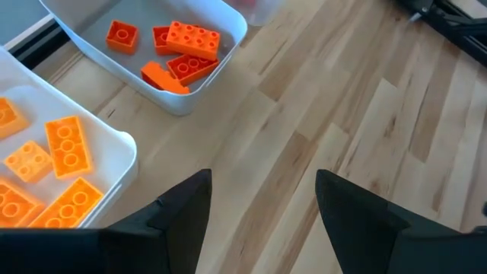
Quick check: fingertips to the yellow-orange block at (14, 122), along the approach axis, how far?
Approx. 15.6cm.
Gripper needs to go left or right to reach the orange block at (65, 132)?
Left.
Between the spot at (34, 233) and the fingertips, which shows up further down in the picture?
The spot at (34, 233).
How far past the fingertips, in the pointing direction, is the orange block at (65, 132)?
Approx. 15.8cm.
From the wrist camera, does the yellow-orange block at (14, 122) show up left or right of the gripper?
Left.
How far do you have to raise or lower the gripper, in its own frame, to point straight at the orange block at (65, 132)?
Down 3.0cm.
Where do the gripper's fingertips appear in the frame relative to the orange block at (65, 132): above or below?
Below.
